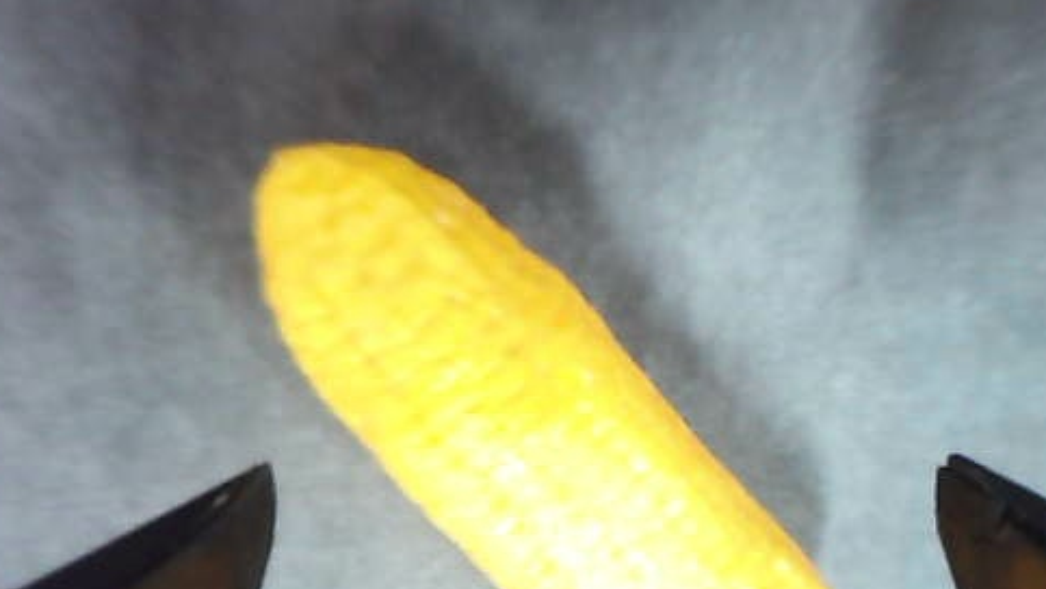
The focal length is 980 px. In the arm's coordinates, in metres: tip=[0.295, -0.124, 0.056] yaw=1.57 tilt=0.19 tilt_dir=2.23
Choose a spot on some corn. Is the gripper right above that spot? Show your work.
Corn: at (553, 466)
Going straight down, the gripper lands at: (599, 463)
Offset right in the picture ≈ -0.007 m
Offset up in the picture ≈ 0.000 m
Picture right, in the arm's axes = (cos(yaw), sin(yaw)) = (cos(1.57), sin(1.57)) = (0.001, 1.000)
Picture up, in the arm's axes = (-sin(yaw), cos(yaw)) = (-1.000, 0.001)
Move = offset right × picture right + offset up × picture up = -0.007 × (0.001, 1.000) + 0.000 × (-1.000, 0.001) = (0.000, -0.007) m
Target = tip + move = (0.295, -0.124) + (0.000, -0.007) = (0.295, -0.131) m
Length of the move = √(0.000² + (-0.007)²) = 0.007 m
Lined up (within 0.02 m)? 0.007 < 0.02, so yes
